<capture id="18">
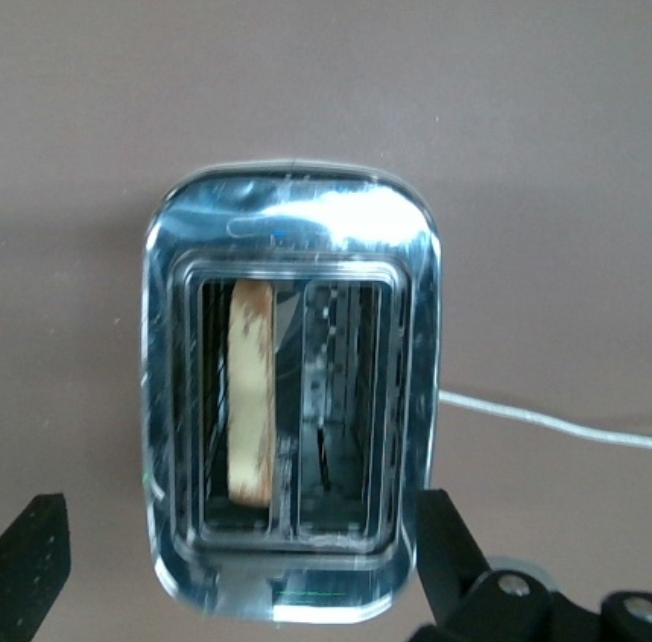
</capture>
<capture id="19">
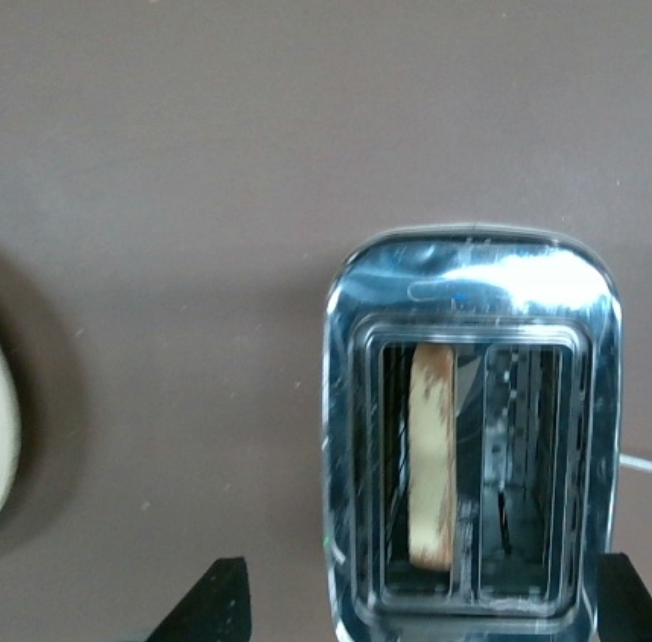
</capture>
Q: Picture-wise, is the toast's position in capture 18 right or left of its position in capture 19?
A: left
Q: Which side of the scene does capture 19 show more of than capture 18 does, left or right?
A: left
